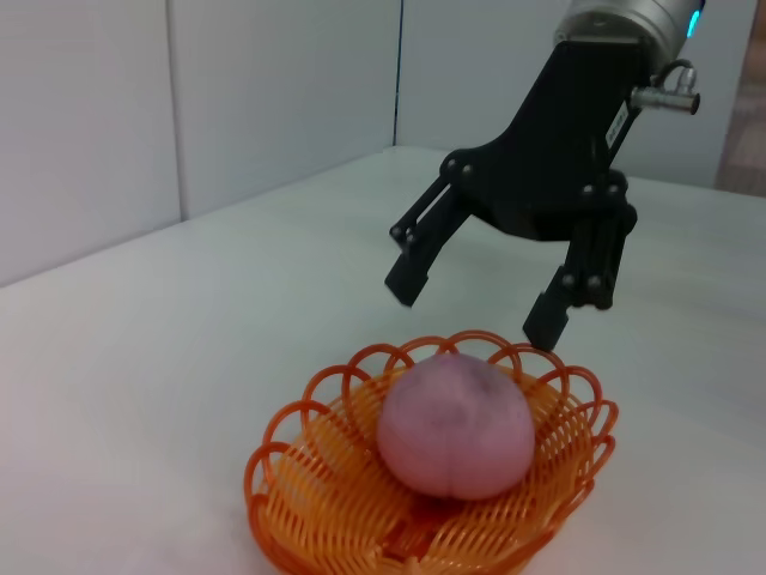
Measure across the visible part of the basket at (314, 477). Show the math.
Physical size ≈ 12.4 cm
Edges: (255, 452), (612, 452)
Apparent size = 612 - 255 = 357 px
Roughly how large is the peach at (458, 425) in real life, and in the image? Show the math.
Physical size ≈ 6.0 cm
Edges: (380, 416), (533, 435)
Apparent size = √((533 - 380)² + (435 - 416)²) = 154 px
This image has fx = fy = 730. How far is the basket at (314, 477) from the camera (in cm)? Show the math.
Distance from the camera = focal length · physical size / apparent size = 730 · 12.4 / 357 = 25.4 cm
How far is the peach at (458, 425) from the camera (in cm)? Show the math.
Distance from the camera = focal length · physical size / apparent size = 730 · 6.0 / 154 = 28.4 cm
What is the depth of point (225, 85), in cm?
58.9
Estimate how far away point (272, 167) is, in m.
0.665
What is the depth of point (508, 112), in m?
0.783
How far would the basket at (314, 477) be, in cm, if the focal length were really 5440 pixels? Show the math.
Distance from the camera = focal length · physical size / apparent size = 5440 · 12.4 / 357 = 189.0 cm
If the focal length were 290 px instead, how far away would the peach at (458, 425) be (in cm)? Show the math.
Distance from the camera = focal length · physical size / apparent size = 290 · 6.0 / 154 = 11.3 cm
